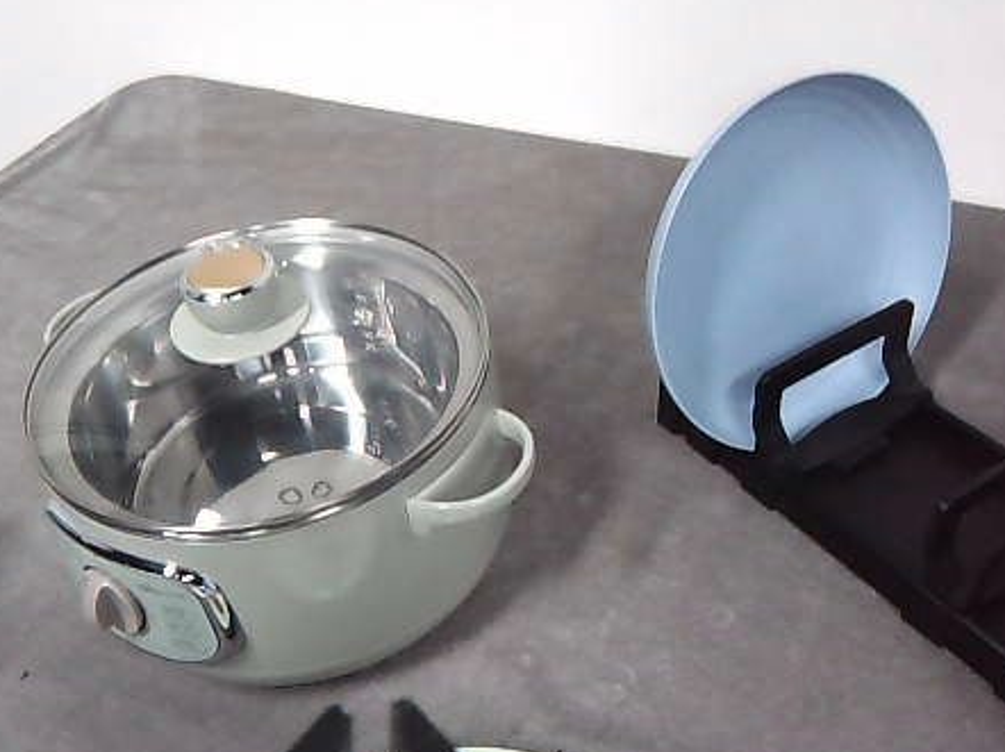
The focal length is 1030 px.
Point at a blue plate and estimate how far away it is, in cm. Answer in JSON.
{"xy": [806, 221], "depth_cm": 56.7}
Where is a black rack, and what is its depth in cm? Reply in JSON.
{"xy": [956, 523], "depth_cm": 48.3}
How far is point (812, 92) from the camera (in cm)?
52.2
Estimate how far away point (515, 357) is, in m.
0.703
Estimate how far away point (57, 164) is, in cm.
100.8
